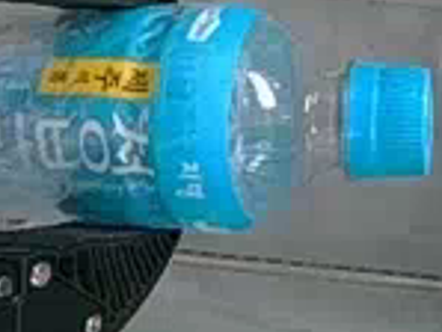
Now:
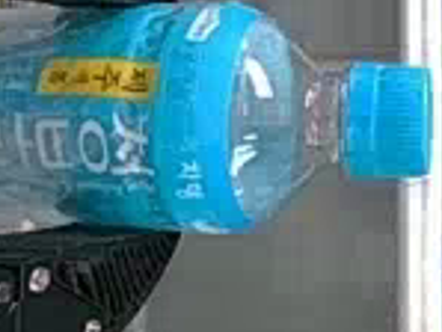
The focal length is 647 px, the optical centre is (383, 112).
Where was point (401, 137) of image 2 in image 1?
moved
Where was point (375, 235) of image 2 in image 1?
hidden
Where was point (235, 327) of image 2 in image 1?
hidden
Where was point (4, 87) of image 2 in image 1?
moved
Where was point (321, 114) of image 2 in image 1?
moved
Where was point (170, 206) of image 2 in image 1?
moved
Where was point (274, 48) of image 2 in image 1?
moved
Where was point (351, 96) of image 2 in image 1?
moved
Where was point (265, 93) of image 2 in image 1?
moved
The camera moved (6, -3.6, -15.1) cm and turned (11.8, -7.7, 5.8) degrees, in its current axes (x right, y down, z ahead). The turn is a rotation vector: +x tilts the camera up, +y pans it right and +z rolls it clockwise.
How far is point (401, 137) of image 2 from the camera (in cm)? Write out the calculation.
In image 1: it moved, so can't triangulate
Depth ≈ 16.9 cm
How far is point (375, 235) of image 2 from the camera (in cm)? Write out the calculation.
In image 1: hidden, so can't triangulate
Depth ≈ 57.0 cm
